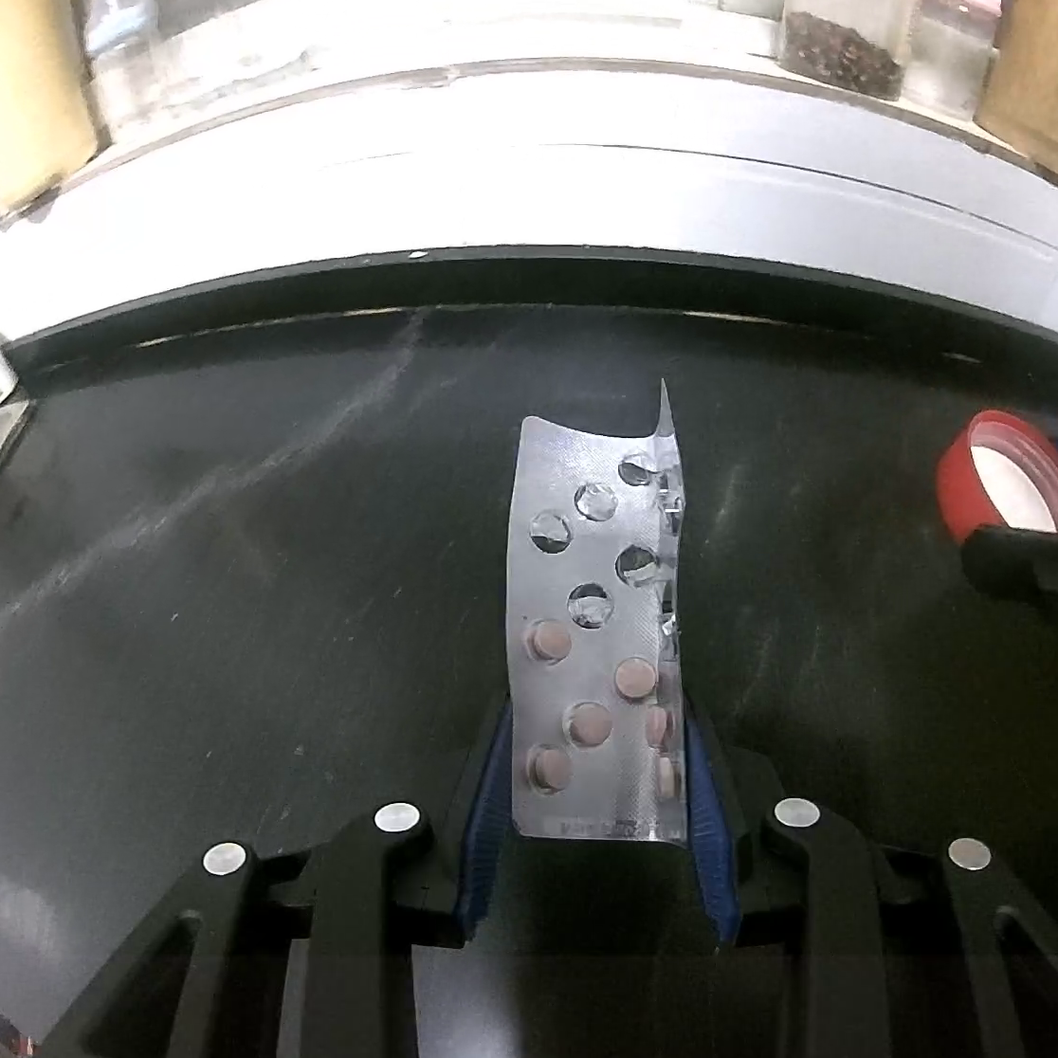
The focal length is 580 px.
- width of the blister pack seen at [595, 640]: 3.7 centimeters
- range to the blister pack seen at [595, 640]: 12.1 centimeters
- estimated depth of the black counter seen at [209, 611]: 24.2 centimeters
